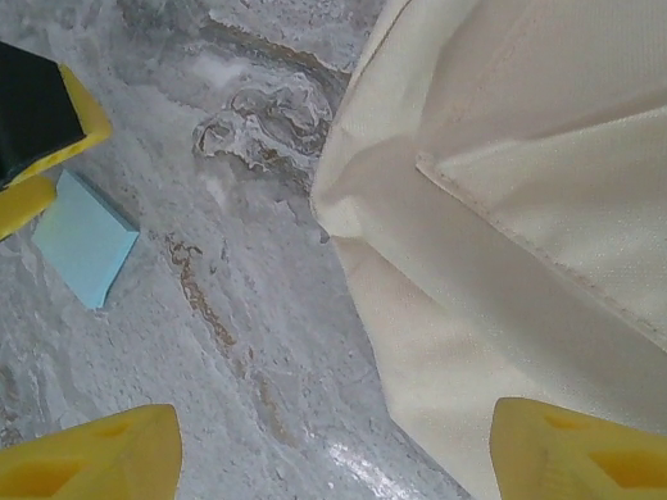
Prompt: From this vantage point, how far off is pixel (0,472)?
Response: It's about 68mm away.

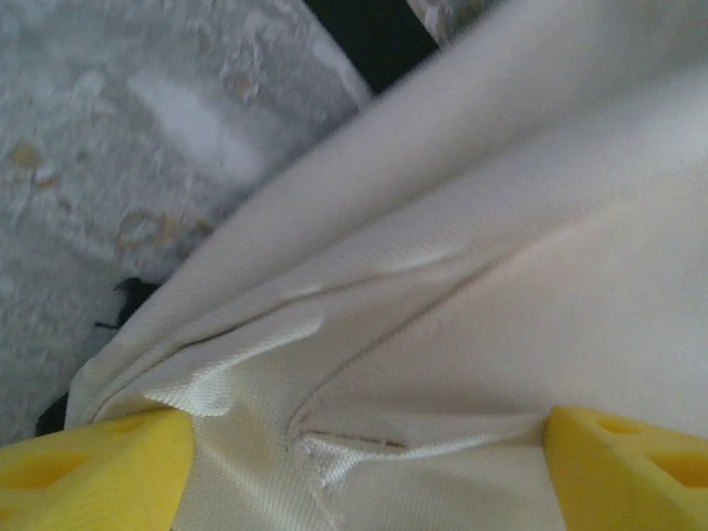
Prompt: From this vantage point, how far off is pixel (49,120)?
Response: It's about 82mm away.

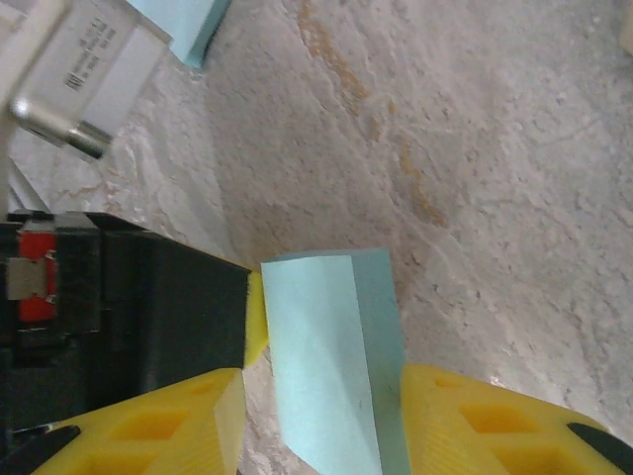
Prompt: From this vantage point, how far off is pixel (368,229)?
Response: It's about 145mm away.

